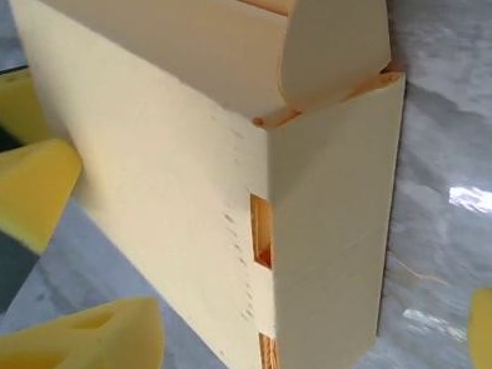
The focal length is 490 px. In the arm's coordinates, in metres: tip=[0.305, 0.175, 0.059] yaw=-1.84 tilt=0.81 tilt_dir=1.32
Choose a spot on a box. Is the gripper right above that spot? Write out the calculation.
Box: at (195, 154)
Spot straight below the gripper: (448, 210)
Gap right in the picture ≈ -0.044 m
Gap up in the picture ≈ 0.017 m
Picture right, in the arm's axes = (cos(yaw), sin(yaw)) = (cos(-1.84), sin(-1.84)) = (-0.266, -0.964)
Picture up, in the arm's axes = (-sin(yaw), cos(yaw)) = (0.964, -0.266)
Move = gap right × picture right + gap up × picture up = -0.044 × (-0.266, -0.964) + 0.017 × (0.964, -0.266) = (0.028, 0.038) m
Target = tip + move = (0.305, 0.175) + (0.028, 0.038) = (0.333, 0.213) m
Distance to move = √(0.028² + 0.038²) = 0.047 m
Lined up (within 0.02 m)? 0.047 ≥ 0.02, so no
